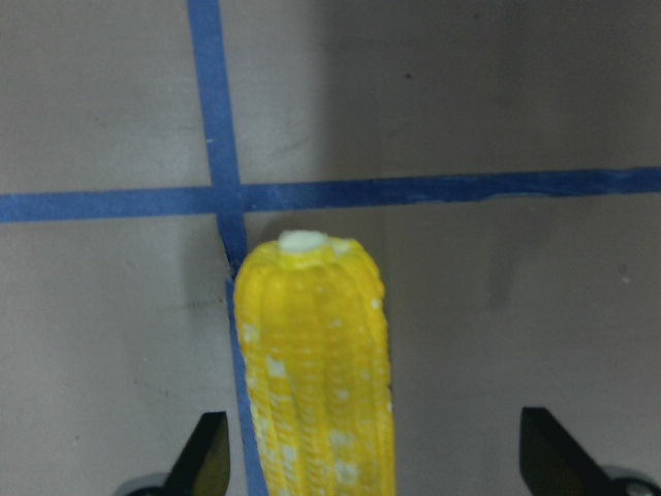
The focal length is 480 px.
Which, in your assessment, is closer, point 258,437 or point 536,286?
point 258,437

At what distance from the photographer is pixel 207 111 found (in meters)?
0.162

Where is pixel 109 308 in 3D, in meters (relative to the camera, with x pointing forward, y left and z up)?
(0.181, 0.085, -0.022)

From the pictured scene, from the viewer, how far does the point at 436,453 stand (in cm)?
21.5

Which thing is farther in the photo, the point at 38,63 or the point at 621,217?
the point at 621,217

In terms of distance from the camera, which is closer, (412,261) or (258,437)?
(258,437)

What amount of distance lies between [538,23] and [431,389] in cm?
14.5

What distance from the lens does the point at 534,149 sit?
0.174 meters

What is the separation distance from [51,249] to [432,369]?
0.154 metres

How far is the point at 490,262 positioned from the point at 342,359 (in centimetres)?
7.9

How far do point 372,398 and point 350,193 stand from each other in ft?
0.234

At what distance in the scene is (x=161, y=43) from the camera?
0.154 m

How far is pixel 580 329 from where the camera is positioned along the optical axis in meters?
0.200

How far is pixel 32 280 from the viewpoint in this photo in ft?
0.576

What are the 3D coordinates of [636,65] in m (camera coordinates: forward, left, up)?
(0.168, -0.107, 0.065)

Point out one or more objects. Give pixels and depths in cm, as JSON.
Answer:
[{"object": "corn", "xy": [315, 362], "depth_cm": 14.0}]

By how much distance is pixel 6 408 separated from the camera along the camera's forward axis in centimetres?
19.1

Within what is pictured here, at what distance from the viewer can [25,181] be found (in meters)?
0.164
